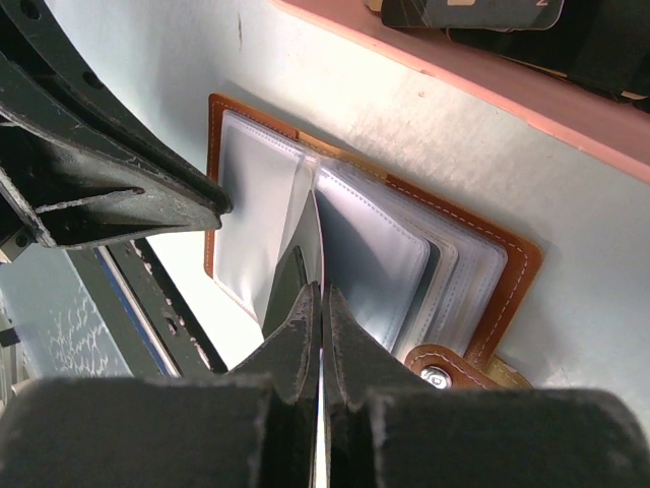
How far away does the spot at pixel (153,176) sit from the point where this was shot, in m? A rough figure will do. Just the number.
0.18
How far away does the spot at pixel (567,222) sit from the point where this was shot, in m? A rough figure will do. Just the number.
0.12
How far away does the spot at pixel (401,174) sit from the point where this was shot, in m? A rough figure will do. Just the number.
0.15
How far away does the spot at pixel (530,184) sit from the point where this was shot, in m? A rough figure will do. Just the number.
0.12
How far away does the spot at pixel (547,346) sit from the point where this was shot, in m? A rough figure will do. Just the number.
0.13
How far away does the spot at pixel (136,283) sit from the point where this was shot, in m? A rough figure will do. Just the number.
0.33
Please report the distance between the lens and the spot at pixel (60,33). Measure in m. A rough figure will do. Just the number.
0.18
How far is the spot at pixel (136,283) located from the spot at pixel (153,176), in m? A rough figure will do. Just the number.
0.17
